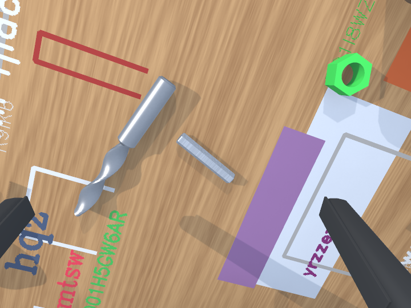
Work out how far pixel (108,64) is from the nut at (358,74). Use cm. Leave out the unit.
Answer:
11.4
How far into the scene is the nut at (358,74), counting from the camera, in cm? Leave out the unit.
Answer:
12.0
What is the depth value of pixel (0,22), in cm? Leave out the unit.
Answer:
10.8
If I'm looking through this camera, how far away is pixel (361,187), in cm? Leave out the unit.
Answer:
14.2
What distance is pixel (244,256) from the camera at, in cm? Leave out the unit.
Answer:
15.0
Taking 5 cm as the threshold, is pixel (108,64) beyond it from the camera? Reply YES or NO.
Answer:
YES
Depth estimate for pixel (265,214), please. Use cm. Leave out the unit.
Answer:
14.3
